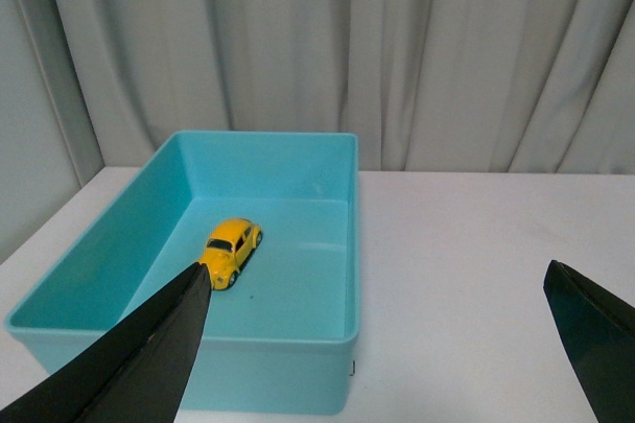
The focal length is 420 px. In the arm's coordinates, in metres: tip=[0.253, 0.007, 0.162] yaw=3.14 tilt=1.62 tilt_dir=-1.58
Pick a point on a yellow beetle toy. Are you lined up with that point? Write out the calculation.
Yellow beetle toy: at (232, 250)
Where the gripper would land if it went straight down: below the image
Gap right in the image ≈ -0.108 m
Gap up in the image ≈ 0.268 m
Image right, in the arm's axes = (cos(yaw), sin(yaw)) = (cos(3.14), sin(3.14)) = (-1.000, 0.002)
Image up, in the arm's axes = (-sin(yaw), cos(yaw)) = (-0.002, -1.000)
Move = gap right × image right + gap up × image up = -0.108 × (-1.000, 0.002) + 0.268 × (-0.002, -1.000) = (0.107, -0.268) m
Target = tip + move = (0.253, 0.007) + (0.107, -0.268) = (0.360, -0.261) m
Distance to move = √(0.107² + (-0.268)²) = 0.289 m
Lined up (within 0.02 m)? 0.289 ≥ 0.02, so no
